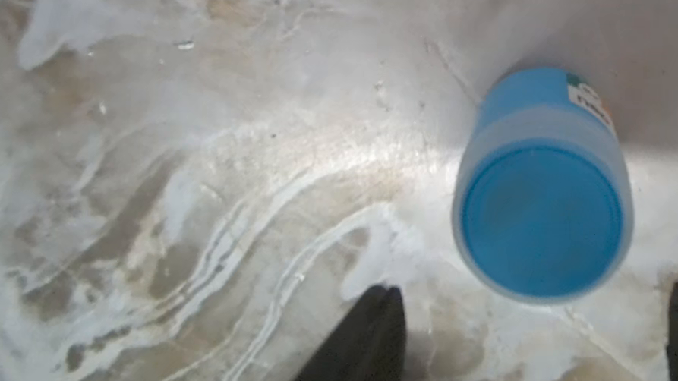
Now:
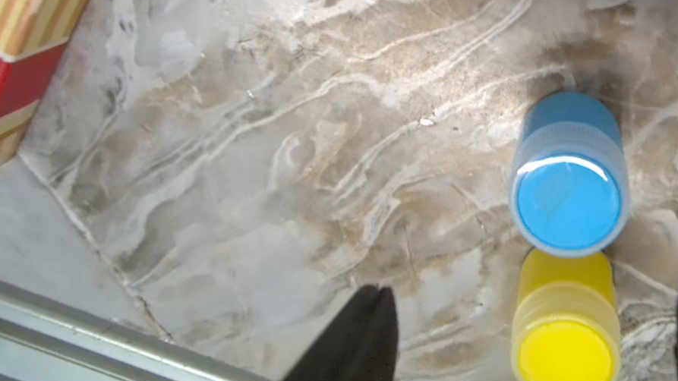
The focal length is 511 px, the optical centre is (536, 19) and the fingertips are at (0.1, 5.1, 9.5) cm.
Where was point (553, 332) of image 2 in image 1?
out of view
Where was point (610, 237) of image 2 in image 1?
out of view
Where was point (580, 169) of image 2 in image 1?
out of view
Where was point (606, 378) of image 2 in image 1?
out of view
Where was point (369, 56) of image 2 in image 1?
out of view
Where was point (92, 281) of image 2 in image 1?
out of view
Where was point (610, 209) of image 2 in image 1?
out of view
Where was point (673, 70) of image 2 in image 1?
[462, 335]
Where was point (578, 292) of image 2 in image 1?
out of view
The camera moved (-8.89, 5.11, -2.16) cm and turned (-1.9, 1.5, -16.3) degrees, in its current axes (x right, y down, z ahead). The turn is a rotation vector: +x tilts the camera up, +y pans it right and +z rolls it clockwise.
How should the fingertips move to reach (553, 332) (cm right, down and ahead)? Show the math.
Match in image 1: out of view, so can't triangulate
Depth: about 15.2 cm
Right of the camera: about 0.5 cm
Down from the camera: about 8.7 cm
Offset = (right, down, depth) - fingertips = (0.5, 8.7, 15.2) - (0.1, 5.1, 9.5) = (0.4, 3.6, 5.7) cm
Is that point where the fingertips would close? no
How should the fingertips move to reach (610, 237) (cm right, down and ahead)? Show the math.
Match in image 1: out of view, so can't triangulate
Depth: about 14.2 cm
Right of the camera: about 2.1 cm
Down from the camera: about 5.7 cm
Offset = (right, down, depth) - fingertips = (2.1, 5.7, 14.2) - (0.1, 5.1, 9.5) = (2.0, 0.6, 4.7) cm
Is that point where the fingertips would close? no
